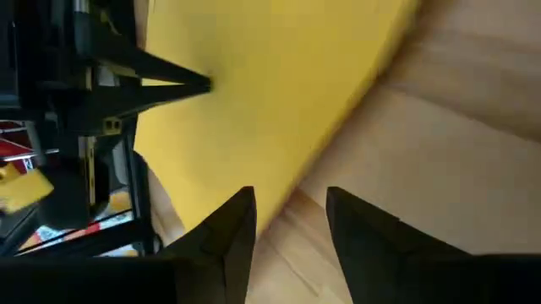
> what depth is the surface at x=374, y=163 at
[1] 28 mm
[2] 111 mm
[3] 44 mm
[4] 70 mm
2
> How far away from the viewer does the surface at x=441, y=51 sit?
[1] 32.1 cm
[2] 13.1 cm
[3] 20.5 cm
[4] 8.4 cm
4
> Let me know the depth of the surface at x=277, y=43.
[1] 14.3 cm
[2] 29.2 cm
1
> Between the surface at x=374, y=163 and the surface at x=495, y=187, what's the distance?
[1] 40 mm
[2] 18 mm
1
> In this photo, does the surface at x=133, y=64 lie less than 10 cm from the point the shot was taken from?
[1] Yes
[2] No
2
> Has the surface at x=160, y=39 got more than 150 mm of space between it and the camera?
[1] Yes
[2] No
1
